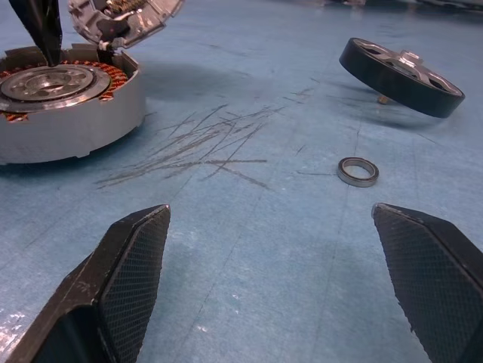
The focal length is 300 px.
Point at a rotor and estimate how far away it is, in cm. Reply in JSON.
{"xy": [400, 76], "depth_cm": 17.7}
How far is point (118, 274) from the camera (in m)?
0.063
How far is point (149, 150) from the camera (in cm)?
16.7
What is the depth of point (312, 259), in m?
0.117
